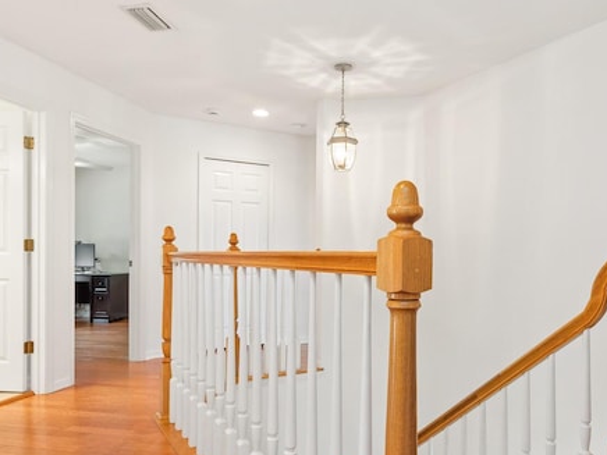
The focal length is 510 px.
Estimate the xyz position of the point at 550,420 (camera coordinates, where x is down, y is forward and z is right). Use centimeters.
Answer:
(72, 181, 92)

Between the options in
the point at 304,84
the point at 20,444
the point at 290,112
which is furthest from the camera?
the point at 290,112

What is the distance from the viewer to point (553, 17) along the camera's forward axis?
289 cm

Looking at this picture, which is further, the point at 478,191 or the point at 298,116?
the point at 298,116

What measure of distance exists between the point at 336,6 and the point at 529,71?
4.74 ft

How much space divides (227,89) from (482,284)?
2685 mm

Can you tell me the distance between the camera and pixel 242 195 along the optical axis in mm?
5910

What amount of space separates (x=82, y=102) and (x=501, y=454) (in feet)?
13.0

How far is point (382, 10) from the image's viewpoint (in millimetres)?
2919

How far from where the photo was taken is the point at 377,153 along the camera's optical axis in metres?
4.60

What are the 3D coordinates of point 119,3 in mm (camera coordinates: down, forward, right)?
(-1243, 2972, -1016)

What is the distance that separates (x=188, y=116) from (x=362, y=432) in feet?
15.7

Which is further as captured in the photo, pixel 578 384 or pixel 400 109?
pixel 400 109

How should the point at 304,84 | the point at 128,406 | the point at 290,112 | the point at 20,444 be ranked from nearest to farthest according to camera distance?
the point at 20,444, the point at 128,406, the point at 304,84, the point at 290,112

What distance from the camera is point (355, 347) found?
4454 mm

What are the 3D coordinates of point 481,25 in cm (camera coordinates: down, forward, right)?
(-123, 306, 108)

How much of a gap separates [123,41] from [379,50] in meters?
1.70

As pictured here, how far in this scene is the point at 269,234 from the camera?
6027 millimetres

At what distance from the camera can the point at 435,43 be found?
11.0ft

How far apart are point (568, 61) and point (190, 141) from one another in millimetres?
3786

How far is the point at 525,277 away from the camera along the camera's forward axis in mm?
3341

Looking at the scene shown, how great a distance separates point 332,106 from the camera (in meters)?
4.72

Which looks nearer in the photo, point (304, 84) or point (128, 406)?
point (128, 406)
